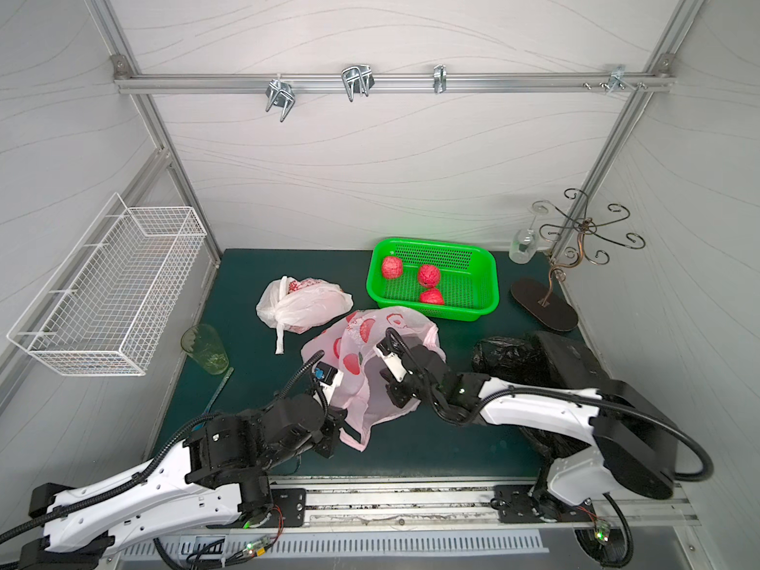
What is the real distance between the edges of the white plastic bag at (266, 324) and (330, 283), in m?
0.206
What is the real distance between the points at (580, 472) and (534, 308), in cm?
58.1
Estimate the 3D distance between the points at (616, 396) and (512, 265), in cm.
58.5
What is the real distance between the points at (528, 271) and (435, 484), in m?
0.607
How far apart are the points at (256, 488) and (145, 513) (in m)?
0.219
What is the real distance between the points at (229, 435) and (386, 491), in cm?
44.8
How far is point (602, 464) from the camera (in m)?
0.505
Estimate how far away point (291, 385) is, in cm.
48.6
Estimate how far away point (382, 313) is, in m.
0.861
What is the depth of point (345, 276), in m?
1.053
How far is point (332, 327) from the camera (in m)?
0.947
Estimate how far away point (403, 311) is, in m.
0.894
